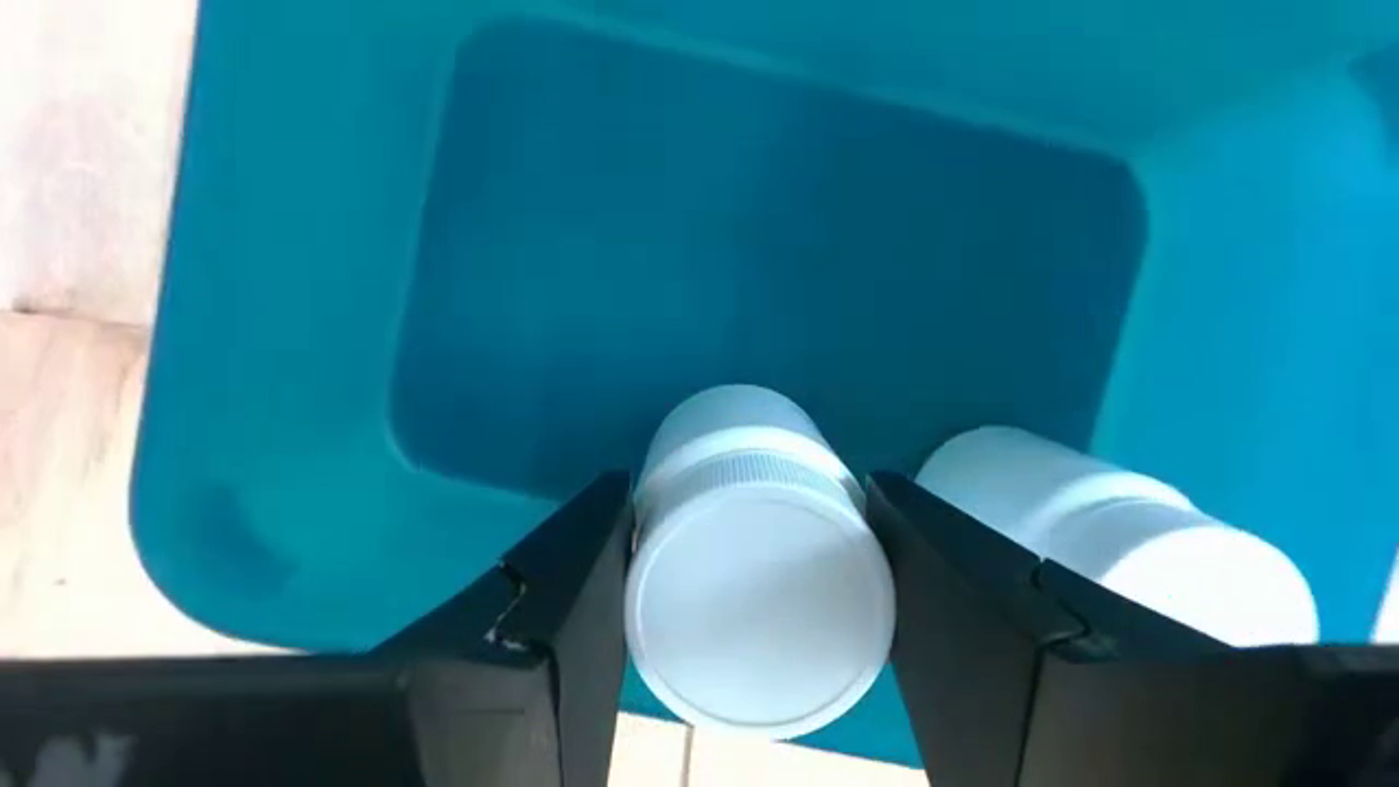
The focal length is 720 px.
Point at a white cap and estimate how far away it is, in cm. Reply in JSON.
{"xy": [759, 582], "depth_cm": 8.9}
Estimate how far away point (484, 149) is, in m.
0.155
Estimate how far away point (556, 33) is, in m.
0.152
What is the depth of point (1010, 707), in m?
0.065
